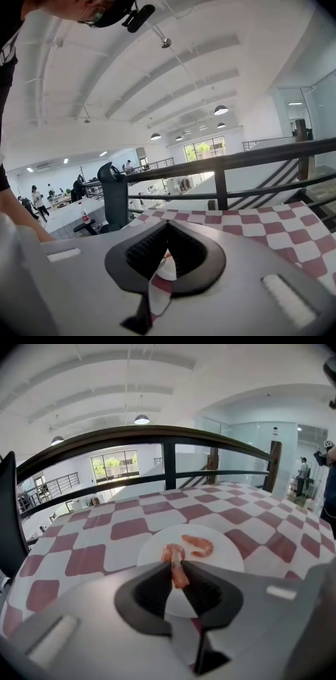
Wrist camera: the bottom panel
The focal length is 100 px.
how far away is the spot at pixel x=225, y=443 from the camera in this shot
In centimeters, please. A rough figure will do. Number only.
47

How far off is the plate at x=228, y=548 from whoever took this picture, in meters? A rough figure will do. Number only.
0.14

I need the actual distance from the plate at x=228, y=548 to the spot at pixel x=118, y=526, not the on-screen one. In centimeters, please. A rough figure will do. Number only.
23

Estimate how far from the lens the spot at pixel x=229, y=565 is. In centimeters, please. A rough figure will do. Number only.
11

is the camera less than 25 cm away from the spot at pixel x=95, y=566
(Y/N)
Y

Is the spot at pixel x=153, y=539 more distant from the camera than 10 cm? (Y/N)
Y

